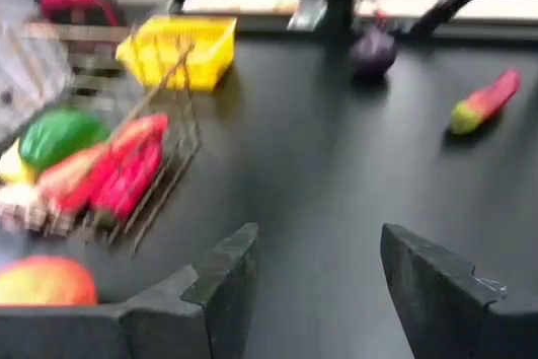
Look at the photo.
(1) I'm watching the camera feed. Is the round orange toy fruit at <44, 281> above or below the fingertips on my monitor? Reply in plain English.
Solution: In the picture, the round orange toy fruit at <44, 281> is below the fingertips.
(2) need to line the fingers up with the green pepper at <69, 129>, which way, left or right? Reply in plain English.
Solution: Left, no doubt.
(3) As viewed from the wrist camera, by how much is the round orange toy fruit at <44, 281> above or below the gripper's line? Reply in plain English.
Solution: Move 9.3 cm down.
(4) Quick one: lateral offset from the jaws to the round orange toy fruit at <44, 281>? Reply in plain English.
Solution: I'd say 18.8 cm to the left.
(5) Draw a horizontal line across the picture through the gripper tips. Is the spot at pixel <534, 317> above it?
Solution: No.
